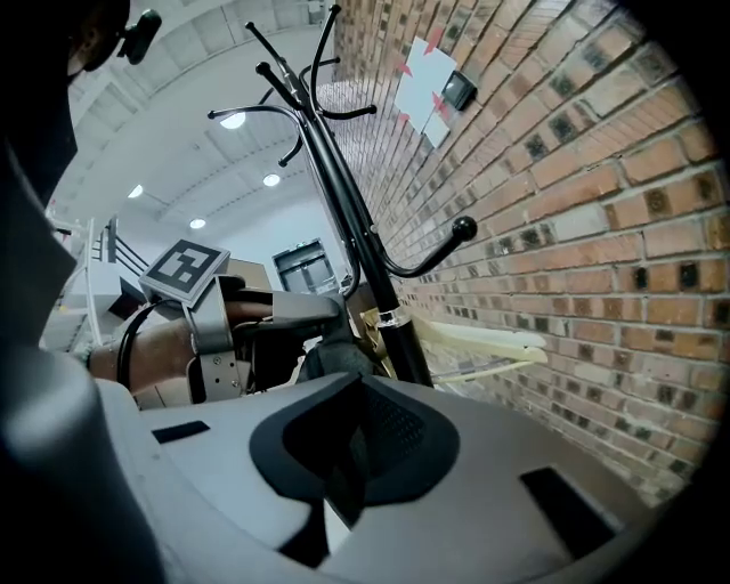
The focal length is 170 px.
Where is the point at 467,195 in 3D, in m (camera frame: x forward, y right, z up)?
(0.426, 0.300, 0.283)

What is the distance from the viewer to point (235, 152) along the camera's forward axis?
3095 mm

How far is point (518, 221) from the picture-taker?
31.2 cm

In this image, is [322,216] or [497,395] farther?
[322,216]

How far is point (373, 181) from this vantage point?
3.283ft

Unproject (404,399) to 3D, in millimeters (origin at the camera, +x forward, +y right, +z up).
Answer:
(75, 19, -53)

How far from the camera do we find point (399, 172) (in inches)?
27.12

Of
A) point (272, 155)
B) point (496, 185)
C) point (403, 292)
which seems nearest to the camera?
point (496, 185)

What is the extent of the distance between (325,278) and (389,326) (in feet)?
17.940

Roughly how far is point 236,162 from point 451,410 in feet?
19.778

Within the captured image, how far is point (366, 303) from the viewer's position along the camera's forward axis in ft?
6.832

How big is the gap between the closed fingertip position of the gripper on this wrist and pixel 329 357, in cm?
6.9

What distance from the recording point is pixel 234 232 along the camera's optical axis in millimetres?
4689

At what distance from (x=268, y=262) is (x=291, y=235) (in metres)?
1.140

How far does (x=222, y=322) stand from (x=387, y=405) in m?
0.116

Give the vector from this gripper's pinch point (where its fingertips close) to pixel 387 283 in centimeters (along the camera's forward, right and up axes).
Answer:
(10.6, 3.5, 6.3)

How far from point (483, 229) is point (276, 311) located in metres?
0.549

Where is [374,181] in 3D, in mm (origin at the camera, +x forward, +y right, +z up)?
(983, 61, 695)

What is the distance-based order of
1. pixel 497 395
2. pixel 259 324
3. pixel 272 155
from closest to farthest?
pixel 259 324 → pixel 497 395 → pixel 272 155

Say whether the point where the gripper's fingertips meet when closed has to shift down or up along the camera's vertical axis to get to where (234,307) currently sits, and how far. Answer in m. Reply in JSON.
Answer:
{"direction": "up", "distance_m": 0.040}

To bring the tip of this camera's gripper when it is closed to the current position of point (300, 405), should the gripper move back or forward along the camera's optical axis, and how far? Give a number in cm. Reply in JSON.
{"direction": "back", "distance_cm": 3.9}

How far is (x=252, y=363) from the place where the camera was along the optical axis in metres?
0.136

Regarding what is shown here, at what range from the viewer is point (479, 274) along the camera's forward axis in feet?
1.694

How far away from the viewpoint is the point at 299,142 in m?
0.250

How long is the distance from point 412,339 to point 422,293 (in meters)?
0.847

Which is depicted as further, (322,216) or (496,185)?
(322,216)

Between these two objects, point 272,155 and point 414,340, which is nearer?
point 414,340
